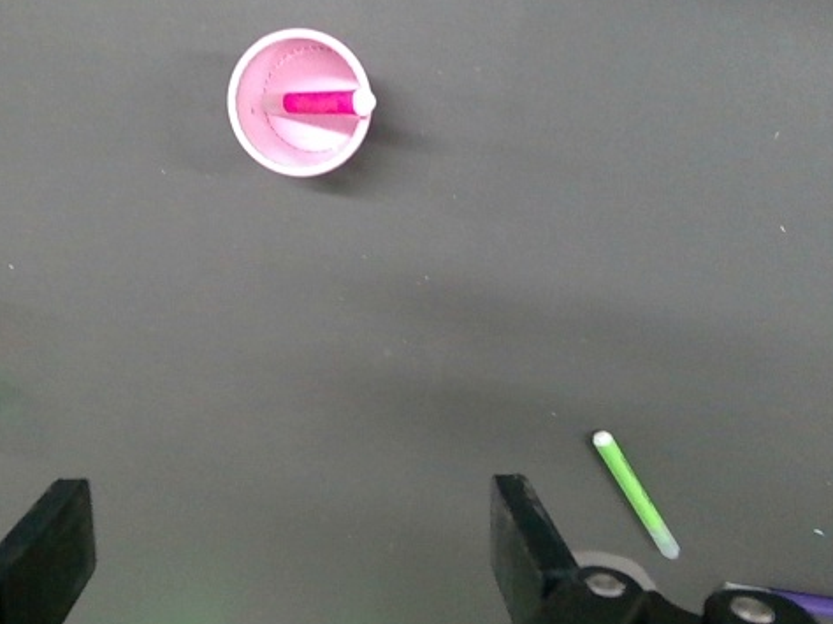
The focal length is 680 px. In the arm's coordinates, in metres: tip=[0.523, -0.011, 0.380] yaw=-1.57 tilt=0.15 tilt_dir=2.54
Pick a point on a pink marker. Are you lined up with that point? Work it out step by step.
Pink marker: at (327, 104)
Going straight down, the gripper lands at: (366, 239)
Gap right in the image ≈ -0.020 m
Gap up in the image ≈ 0.103 m
Image right, in the arm's axes = (cos(yaw), sin(yaw)) = (cos(-1.57), sin(-1.57)) = (0.001, -1.000)
Image up, in the arm's axes = (-sin(yaw), cos(yaw)) = (1.000, 0.001)
Move = gap right × image right + gap up × image up = -0.020 × (0.001, -1.000) + 0.103 × (1.000, 0.001) = (0.103, 0.020) m
New position = tip + move = (0.523, -0.011) + (0.103, 0.020) = (0.626, 0.009) m
Length of the move = √(0.103² + 0.020²) = 0.105 m
Lined up (within 0.02 m)? 0.105 ≥ 0.02, so no
